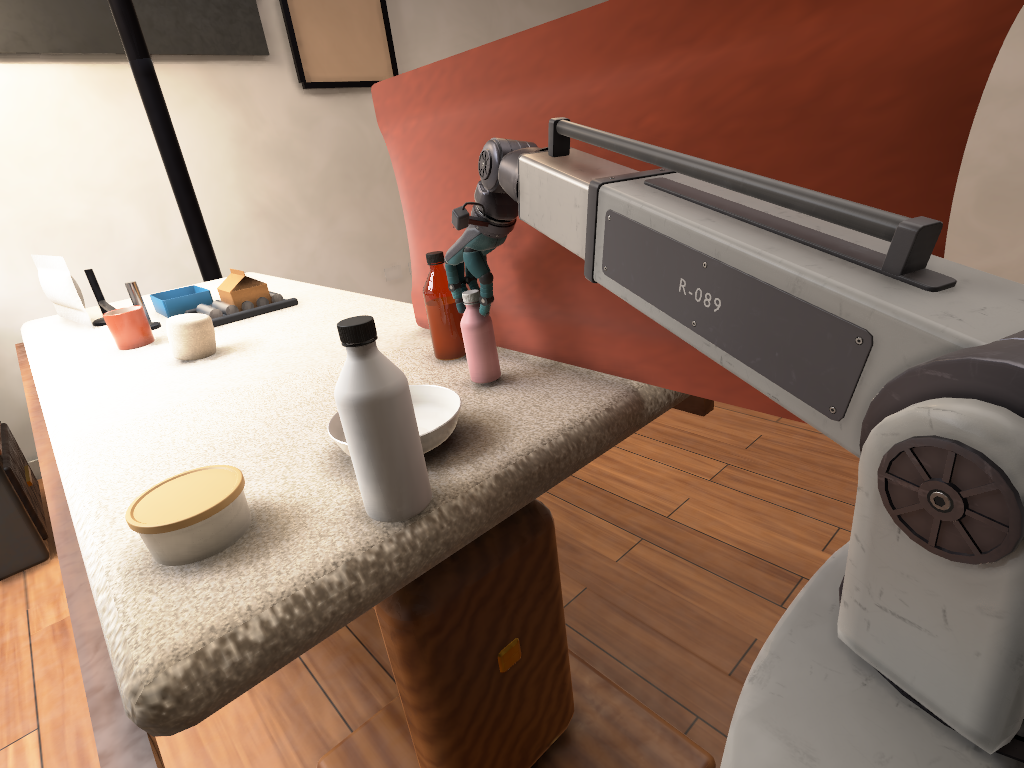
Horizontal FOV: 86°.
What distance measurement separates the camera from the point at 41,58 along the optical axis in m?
2.231

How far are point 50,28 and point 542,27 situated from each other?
2576mm

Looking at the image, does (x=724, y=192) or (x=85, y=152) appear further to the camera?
(x=85, y=152)

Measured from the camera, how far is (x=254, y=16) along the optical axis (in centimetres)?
267.2

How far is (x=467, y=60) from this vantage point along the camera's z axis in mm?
870

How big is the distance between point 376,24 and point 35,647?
126.65 inches

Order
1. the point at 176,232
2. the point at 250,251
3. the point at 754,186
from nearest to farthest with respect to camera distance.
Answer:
the point at 754,186 → the point at 176,232 → the point at 250,251

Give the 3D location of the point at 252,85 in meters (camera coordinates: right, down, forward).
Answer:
(-1.307, -1.503, 2.759)

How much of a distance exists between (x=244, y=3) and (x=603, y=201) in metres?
3.048

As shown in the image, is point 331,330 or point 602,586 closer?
point 331,330

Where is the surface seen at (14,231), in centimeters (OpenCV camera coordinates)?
(-207.6, -63.6, 228.6)

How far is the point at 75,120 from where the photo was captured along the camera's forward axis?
7.679ft

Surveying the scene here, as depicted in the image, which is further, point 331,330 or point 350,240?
point 350,240

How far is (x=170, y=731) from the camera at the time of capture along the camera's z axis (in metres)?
0.453

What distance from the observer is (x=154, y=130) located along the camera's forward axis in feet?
7.203

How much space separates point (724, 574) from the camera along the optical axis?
1.478 metres

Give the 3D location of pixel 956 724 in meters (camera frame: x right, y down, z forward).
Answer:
(0.208, 0.159, 0.256)

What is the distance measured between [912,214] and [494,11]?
12.746 ft

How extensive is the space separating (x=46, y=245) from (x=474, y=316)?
2504 millimetres

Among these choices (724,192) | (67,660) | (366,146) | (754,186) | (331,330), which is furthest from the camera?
(366,146)

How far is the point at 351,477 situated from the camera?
689 millimetres

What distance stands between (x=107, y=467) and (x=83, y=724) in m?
0.934

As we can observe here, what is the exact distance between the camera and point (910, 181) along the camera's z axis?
19.91 inches
